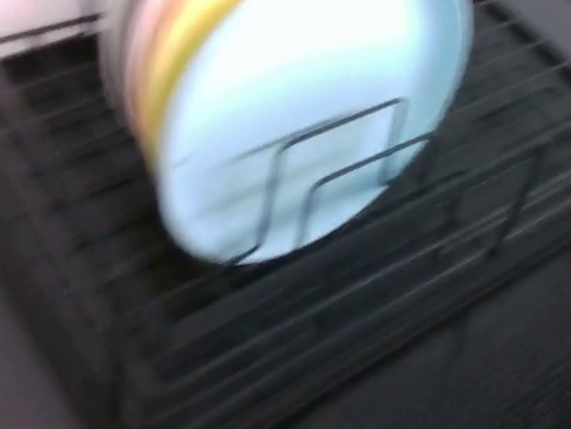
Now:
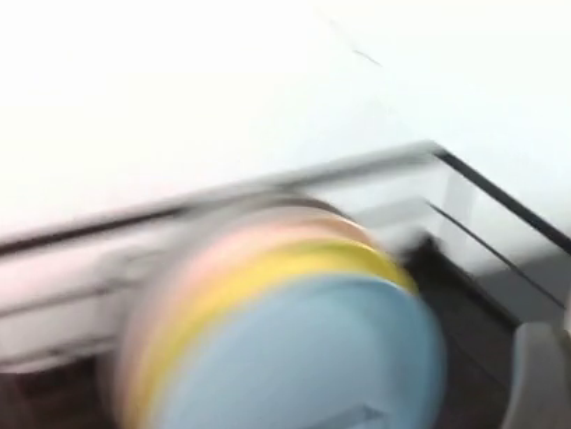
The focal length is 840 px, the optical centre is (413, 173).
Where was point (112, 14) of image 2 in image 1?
out of view
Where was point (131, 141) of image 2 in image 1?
out of view
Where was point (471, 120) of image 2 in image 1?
out of view
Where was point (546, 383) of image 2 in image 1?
on the gripper
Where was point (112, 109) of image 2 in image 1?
out of view
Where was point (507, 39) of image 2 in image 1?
out of view
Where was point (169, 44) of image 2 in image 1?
out of view
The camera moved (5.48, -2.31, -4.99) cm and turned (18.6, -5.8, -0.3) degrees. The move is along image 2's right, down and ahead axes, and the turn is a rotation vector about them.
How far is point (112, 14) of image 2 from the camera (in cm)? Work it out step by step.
Match in image 1: out of view, so can't triangulate
Estimated depth: about 53.3 cm
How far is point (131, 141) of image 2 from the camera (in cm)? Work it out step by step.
Match in image 1: out of view, so can't triangulate
Estimated depth: about 58.3 cm
